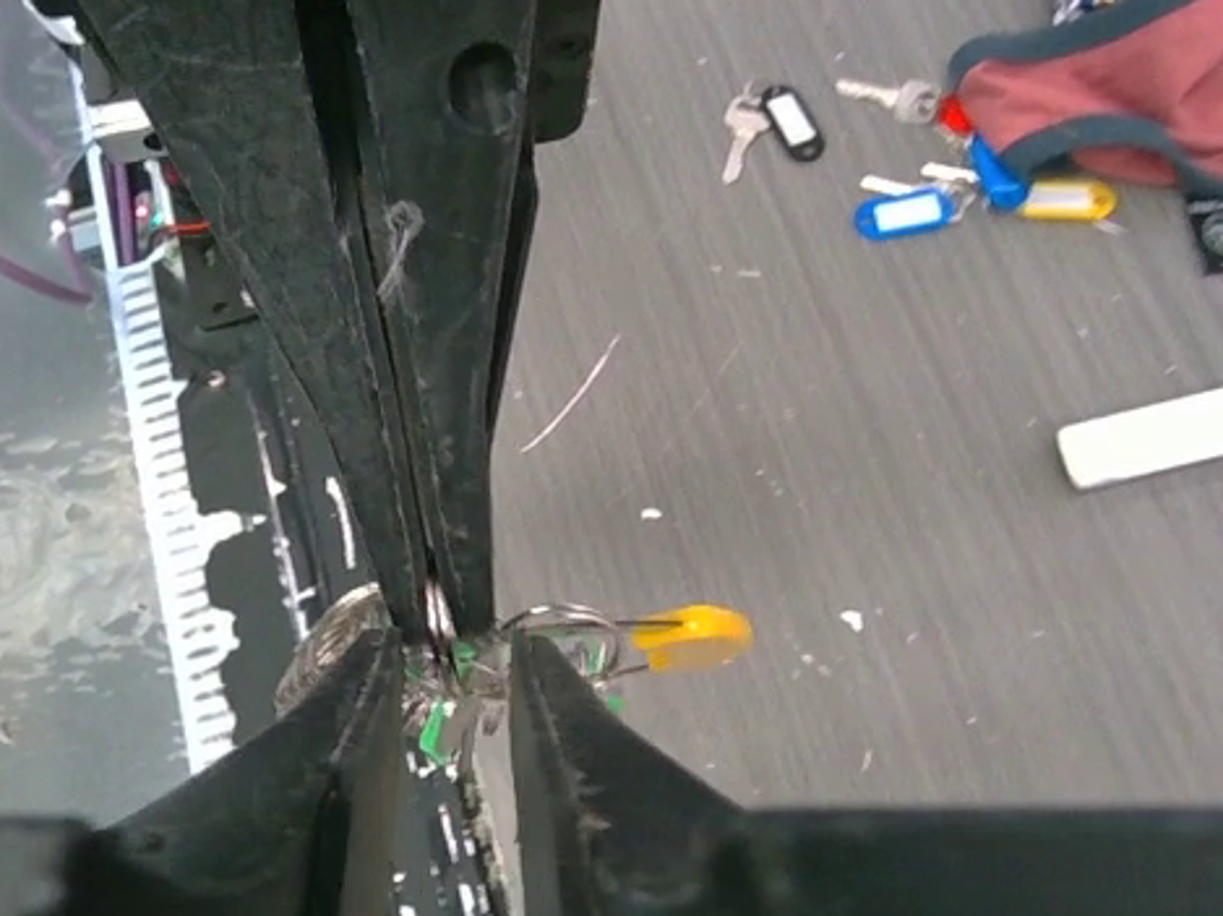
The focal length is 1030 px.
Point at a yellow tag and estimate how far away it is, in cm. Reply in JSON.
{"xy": [1060, 197], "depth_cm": 50.8}
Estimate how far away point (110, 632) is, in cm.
52.8
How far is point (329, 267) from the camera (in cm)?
11.9
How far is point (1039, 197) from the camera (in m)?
0.51
